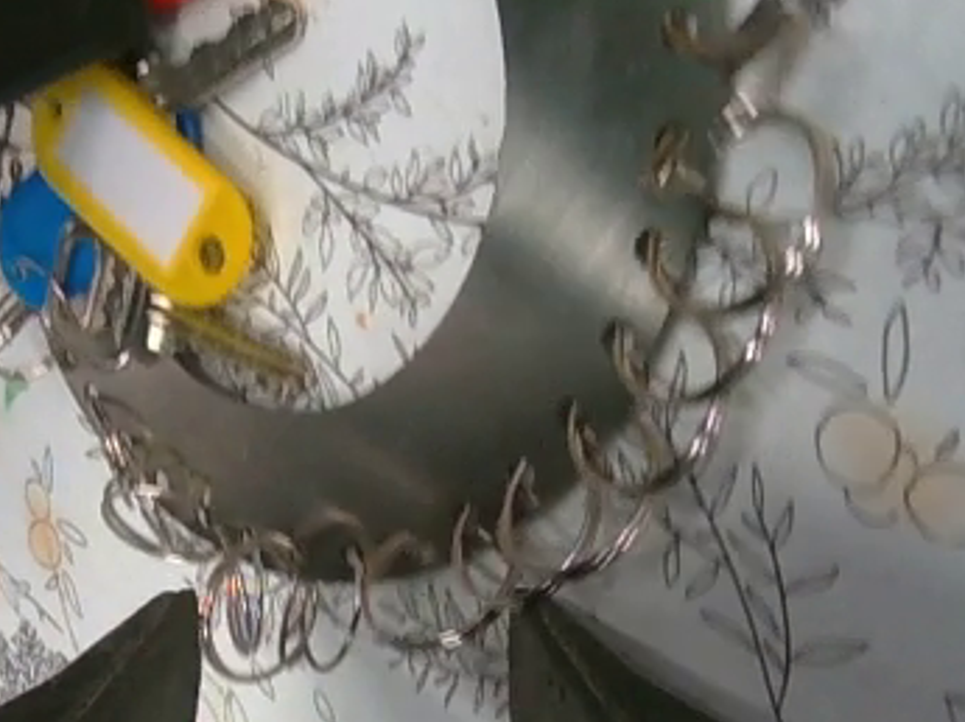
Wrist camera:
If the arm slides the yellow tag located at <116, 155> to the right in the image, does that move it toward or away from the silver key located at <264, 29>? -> toward
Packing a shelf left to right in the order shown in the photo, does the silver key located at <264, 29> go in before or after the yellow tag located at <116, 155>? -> after
